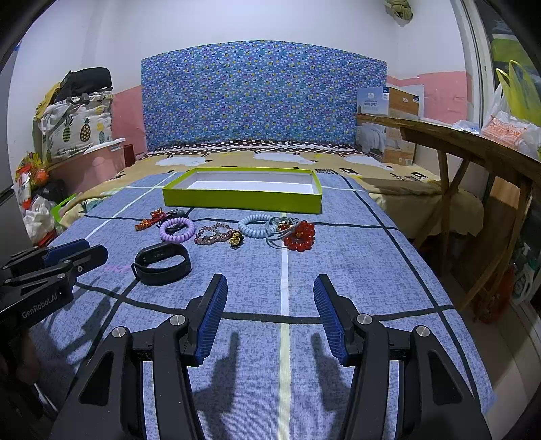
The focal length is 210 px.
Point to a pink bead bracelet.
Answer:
[211, 235]

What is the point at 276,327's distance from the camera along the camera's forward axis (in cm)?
14.7

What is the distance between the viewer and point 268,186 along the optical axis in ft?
1.41

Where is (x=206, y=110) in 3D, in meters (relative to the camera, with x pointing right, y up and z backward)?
(-0.459, 0.849, -1.304)

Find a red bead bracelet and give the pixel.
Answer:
(300,236)

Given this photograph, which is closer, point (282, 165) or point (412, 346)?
point (412, 346)

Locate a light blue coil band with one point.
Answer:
(255, 225)

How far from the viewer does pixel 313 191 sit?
0.41 m

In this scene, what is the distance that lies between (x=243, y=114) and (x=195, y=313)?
1527mm

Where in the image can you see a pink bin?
[88,162]

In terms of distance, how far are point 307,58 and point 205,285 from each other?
64.48 inches

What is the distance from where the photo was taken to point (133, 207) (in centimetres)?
34.3

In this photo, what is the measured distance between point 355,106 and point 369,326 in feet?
5.58

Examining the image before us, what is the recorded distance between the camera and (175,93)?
1205 mm

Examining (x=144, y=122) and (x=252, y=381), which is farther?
(x=144, y=122)

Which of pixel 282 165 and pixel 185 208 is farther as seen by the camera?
pixel 282 165

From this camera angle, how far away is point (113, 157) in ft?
3.07

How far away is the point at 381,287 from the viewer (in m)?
0.18

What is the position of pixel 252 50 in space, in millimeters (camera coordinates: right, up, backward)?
(-120, 1263, -1094)

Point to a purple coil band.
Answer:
(177, 230)

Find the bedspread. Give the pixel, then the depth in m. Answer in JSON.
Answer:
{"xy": [355, 277], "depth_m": 0.196}

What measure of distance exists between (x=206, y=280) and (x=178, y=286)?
2.9cm

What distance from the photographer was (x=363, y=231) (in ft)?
0.91
